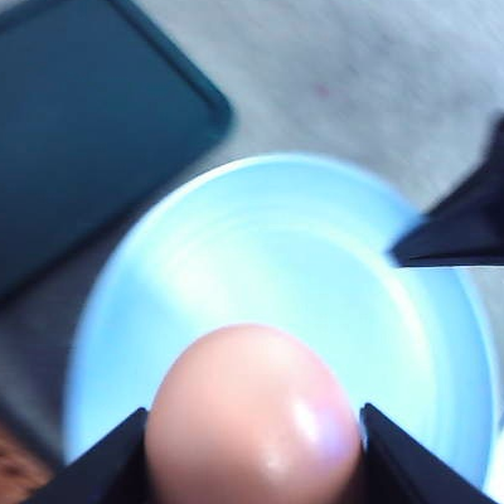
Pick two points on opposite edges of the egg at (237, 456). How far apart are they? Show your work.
True size ≈ 3.9 cm
Edges: (146, 462), (362, 450)
Size in the image = √((362 − 146)² + (462 − 450)²) = 216 px
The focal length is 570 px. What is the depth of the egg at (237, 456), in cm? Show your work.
Distance from the camera = focal length × true size / size in the image = 570 × 3.9 / 216 = 10.3 cm
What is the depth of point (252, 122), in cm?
41.6
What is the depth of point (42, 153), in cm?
35.8
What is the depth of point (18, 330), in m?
0.318
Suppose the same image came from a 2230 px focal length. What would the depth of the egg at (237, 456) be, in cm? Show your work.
Distance from the camera = focal length × true size / size in the image = 2230 × 3.9 / 216 = 40.3 cm
